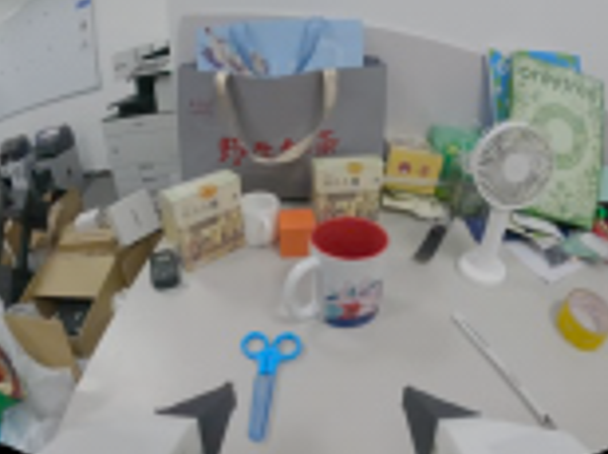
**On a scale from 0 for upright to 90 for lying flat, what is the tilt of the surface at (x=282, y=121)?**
6°

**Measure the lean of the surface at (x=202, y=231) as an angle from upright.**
3°

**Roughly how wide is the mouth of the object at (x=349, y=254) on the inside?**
7.4 centimeters

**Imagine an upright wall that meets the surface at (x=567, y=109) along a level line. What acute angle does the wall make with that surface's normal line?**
64°

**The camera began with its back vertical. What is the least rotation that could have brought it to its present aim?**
32°

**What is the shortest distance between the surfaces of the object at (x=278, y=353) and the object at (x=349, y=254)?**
2.0 centimeters

